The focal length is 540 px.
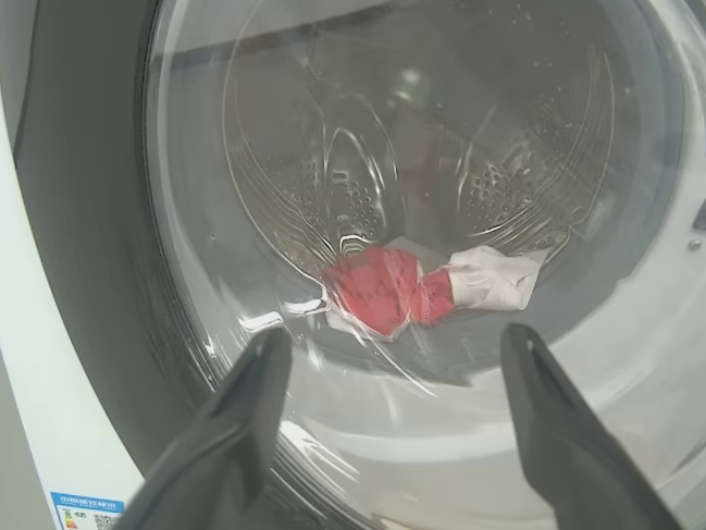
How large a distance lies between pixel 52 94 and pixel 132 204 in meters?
0.074

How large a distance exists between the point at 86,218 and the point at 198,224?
72mm

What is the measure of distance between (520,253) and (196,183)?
250 millimetres

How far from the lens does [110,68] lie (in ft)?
0.951

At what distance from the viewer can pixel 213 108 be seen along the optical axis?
1.124 ft

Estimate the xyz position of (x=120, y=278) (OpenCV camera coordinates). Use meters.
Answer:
(-0.147, 0.009, 0.347)

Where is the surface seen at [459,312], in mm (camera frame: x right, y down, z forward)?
(89, 40, 427)

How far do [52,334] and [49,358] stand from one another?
0.025m

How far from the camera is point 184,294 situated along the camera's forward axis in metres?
0.357

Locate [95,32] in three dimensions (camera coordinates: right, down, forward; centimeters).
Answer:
(-13.3, -12.0, 27.7)

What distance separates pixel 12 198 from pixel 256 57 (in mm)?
182

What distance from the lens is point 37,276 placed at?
1.244ft

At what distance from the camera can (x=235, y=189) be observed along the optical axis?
380mm

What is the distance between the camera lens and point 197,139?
1.150 feet

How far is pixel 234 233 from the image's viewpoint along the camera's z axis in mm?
391

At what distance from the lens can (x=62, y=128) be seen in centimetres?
29.6

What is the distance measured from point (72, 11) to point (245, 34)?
0.096 meters

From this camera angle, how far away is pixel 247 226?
39.6 centimetres
